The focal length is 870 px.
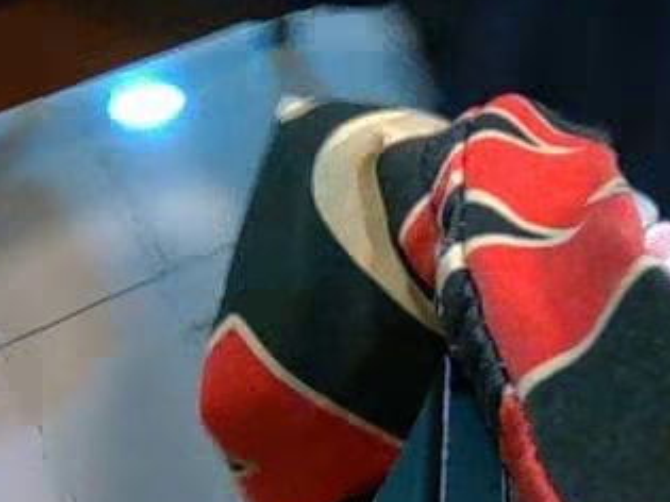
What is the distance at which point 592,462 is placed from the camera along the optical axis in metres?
0.061

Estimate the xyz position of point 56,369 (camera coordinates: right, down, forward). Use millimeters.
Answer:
(-283, 121, 936)

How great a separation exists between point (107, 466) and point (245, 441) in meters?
0.792

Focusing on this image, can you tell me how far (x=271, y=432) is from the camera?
5.09 inches

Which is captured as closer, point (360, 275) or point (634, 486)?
point (634, 486)

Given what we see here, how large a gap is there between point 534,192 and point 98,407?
0.873 meters

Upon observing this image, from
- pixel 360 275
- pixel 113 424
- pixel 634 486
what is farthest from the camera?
pixel 113 424

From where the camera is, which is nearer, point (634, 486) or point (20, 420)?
point (634, 486)

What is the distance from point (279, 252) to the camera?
0.409 ft

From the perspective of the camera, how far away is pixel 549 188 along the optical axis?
0.096 meters

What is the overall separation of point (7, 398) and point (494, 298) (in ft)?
3.003

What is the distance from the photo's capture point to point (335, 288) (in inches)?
4.69

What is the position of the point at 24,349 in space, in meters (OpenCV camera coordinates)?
(-0.317, 0.102, 0.947)

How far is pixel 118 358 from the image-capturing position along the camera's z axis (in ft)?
3.105

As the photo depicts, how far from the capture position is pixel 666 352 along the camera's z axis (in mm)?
64

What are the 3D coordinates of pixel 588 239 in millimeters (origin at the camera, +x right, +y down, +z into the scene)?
(24, -1, 81)

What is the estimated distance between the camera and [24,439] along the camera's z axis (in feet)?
2.929

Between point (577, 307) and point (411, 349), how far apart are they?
46mm

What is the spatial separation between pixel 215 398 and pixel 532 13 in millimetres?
197

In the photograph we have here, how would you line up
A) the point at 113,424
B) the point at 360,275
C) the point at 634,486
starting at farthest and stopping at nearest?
the point at 113,424 → the point at 360,275 → the point at 634,486

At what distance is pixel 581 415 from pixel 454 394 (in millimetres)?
20

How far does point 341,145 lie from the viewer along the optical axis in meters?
0.124

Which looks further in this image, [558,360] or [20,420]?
[20,420]
